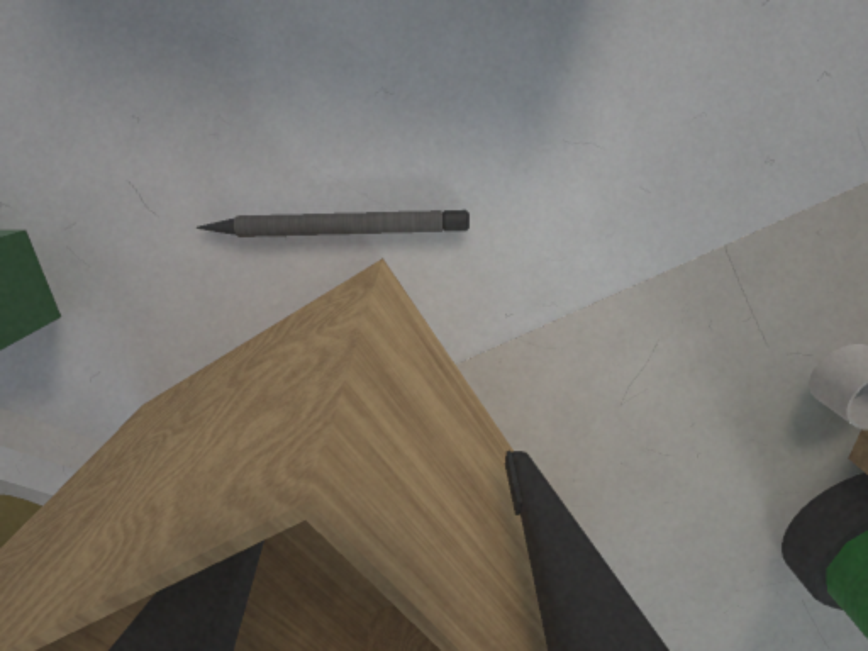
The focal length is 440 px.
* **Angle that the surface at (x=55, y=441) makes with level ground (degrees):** 90
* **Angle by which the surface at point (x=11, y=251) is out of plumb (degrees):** 0
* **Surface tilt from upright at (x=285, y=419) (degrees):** 0
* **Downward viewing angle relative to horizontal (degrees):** 65
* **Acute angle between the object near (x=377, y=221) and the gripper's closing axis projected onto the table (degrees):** 1
